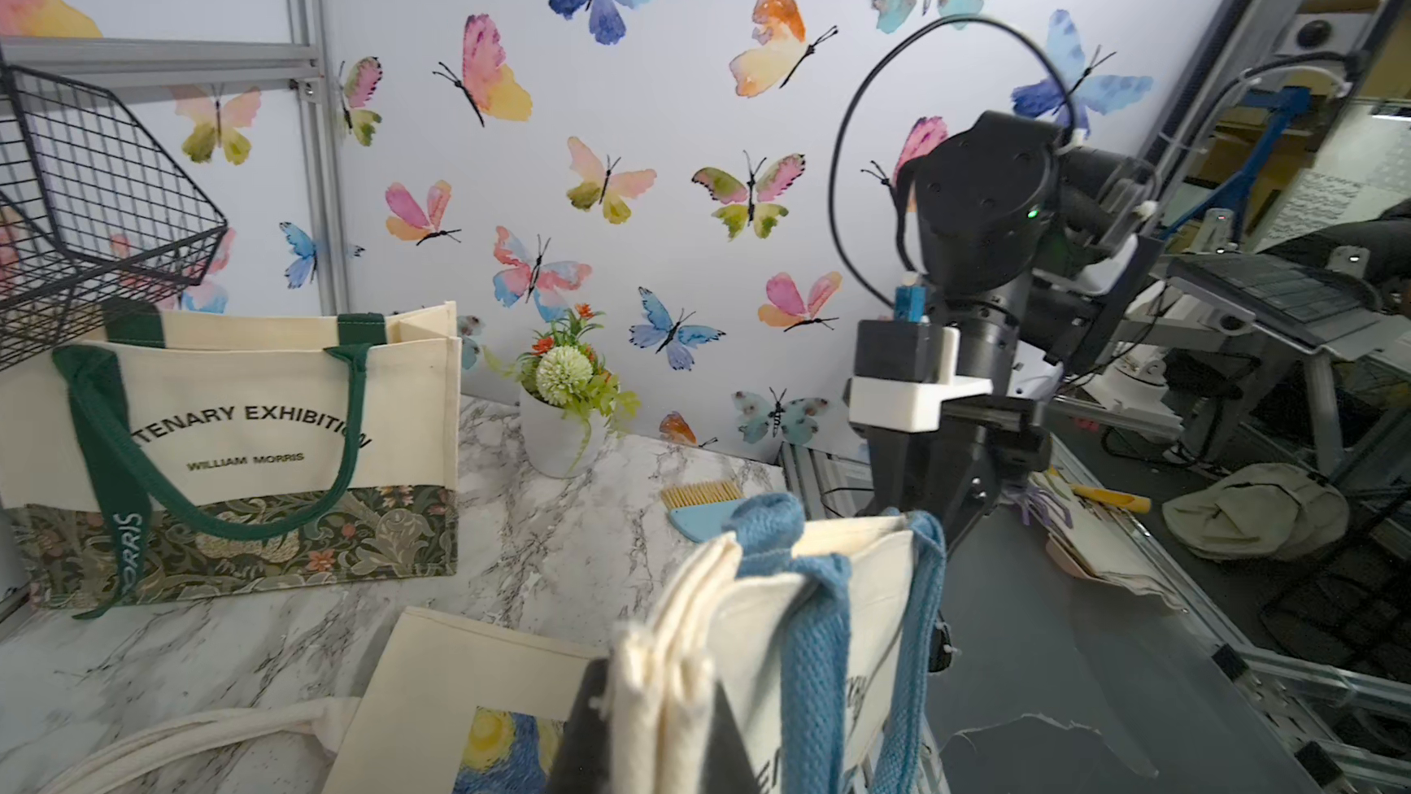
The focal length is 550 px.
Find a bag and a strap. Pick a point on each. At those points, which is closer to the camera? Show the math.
Bag: at (259, 448), depth ≈ 44.4 cm
Strap: at (90, 367), depth ≈ 37.4 cm
Compare the depths: 37.4 < 44.4
Closer to the camera: strap
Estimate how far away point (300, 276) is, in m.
0.76
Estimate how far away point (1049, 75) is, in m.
0.64
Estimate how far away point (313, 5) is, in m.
0.66
